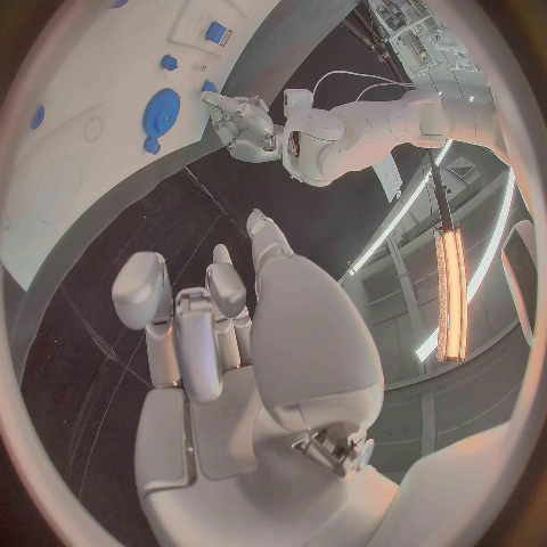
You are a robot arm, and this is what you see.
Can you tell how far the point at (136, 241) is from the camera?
The point at (136, 241) is at a depth of 0.551 m.
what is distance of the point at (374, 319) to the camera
Along the camera's viewing axis, the point at (374, 319) is 2.214 m out.
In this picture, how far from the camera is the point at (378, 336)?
Seen from the camera, the point at (378, 336) lies at a depth of 2.119 m.
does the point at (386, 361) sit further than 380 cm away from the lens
no
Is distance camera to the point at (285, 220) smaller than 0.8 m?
no
